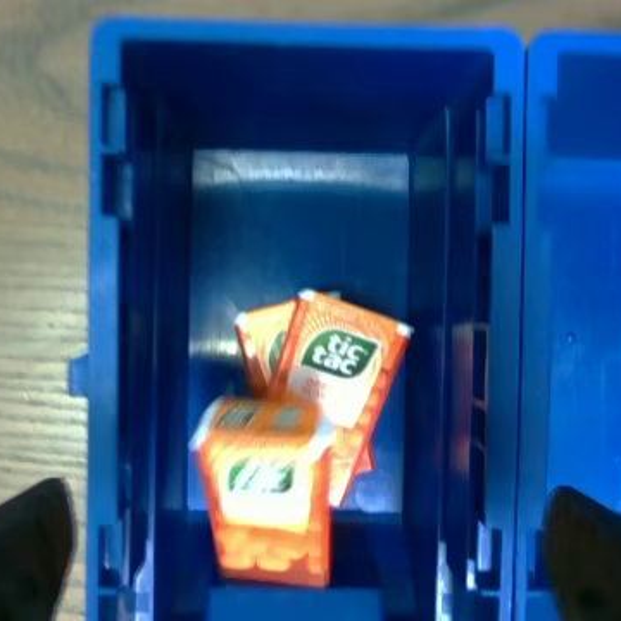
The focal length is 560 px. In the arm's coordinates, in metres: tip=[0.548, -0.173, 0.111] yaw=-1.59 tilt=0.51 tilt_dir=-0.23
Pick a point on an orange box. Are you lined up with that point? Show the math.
Orange box: pixel (261, 442)
Where the gripper would land: (286, 446)
Offset right in the image ≈ -0.007 m
Offset up in the image ≈ 0.001 m
Image right, in the arm's axes = (cos(yaw), sin(yaw)) = (cos(-1.59), sin(-1.59)) = (-0.019, -1.000)
Image up, in the arm's axes = (-sin(yaw), cos(yaw)) = (1.000, -0.019)
Move = offset right · image right + offset up · image up = -0.007 · (-0.019, -1.000) + 0.001 · (1.000, -0.019) = (0.001, 0.007) m
Goal = tip + move = (0.548, -0.173) + (0.001, 0.007) = (0.549, -0.166) m
Distance to move = √(0.001² + 0.007²) = 0.007 m
Lined up (within 0.02 m)? 0.007 < 0.02, so yes
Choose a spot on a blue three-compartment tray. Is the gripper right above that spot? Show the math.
Blue three-compartment tray: pixel (575, 197)
Where the gripper would land: (286, 446)
Offset right in the image ≈ 0.109 m
Offset up in the image ≈ 0.085 m
Image right, in the arm's axes = (cos(yaw), sin(yaw)) = (cos(-1.59), sin(-1.59)) = (-0.019, -1.000)
Image up, in the arm's axes = (-sin(yaw), cos(yaw)) = (1.000, -0.019)
Move = offset right · image right + offset up · image up = 0.109 · (-0.019, -1.000) + 0.085 · (1.000, -0.019) = (0.083, -0.111) m
Goal = tip + move = (0.548, -0.173) + (0.083, -0.111) = (0.631, -0.284) m
Distance to move = √(0.083² + (-0.111)²) = 0.139 m
Lined up (within 0.02 m)? 0.139 ≥ 0.02, so no
